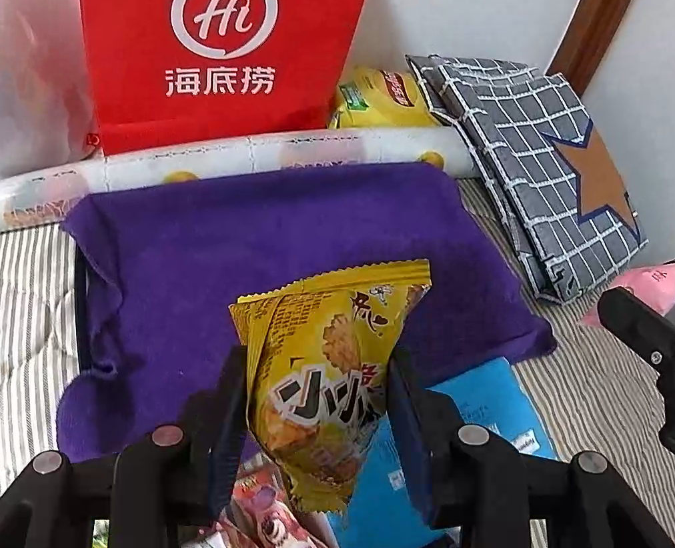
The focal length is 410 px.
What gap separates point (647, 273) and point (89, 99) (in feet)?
1.552

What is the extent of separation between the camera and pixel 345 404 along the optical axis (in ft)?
0.319

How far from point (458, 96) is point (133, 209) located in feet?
1.091

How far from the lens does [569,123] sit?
0.476m

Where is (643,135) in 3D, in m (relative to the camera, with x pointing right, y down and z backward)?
(0.489, -0.210, -0.489)

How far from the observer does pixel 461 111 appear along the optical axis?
0.395m

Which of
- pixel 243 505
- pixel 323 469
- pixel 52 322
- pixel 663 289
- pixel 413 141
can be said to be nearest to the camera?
pixel 323 469

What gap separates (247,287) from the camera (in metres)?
0.307

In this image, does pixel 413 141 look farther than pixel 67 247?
Yes

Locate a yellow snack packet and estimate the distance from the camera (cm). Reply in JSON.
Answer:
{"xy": [326, 378], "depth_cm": 9.6}

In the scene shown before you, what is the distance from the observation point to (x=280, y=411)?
9.1 centimetres

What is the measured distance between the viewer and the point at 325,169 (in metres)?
0.358

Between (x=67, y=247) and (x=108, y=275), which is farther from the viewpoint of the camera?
(x=67, y=247)

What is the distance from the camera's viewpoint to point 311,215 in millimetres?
359

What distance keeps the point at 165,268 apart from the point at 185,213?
1.98 inches

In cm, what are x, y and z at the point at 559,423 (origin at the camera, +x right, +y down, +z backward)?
(19.5, 13.1, -30.4)

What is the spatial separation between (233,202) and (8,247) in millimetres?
210

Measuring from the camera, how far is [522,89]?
1.574 feet
